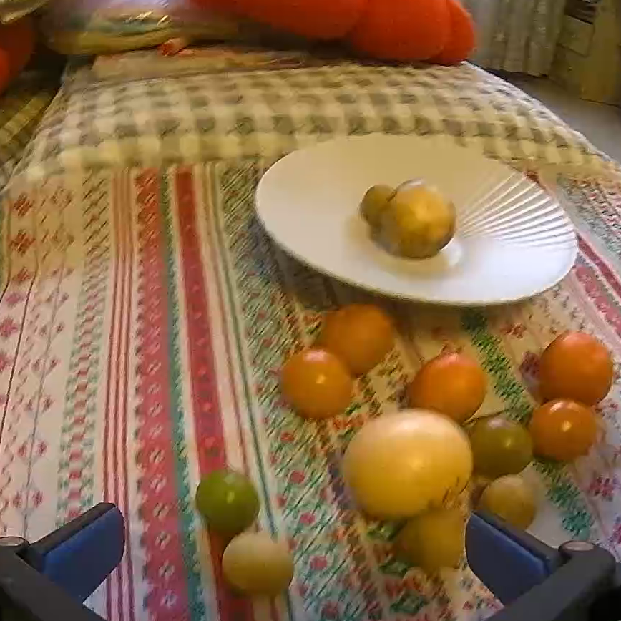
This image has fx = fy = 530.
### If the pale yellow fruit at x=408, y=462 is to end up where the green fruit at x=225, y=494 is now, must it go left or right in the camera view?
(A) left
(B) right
(A) left

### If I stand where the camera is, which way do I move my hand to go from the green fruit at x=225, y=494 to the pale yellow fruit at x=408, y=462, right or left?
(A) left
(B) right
(B) right

